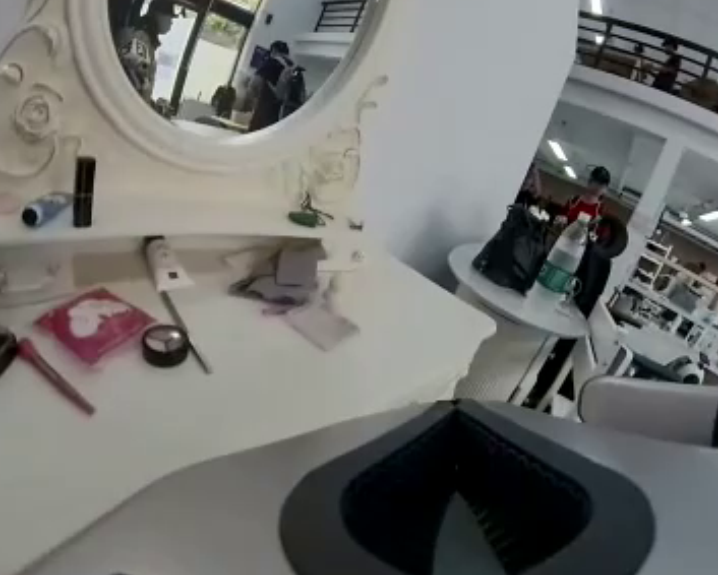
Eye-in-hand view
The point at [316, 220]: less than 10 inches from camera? No
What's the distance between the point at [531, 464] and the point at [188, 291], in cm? Approximately 44.1 centimeters
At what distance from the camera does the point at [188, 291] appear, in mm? Approximately 410 millimeters
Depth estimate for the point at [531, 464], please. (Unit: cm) Approximately 6.3 centimeters
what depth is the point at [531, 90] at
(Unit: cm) Approximately 104.2 centimeters
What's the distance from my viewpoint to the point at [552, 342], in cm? Approximately 82.6 centimeters
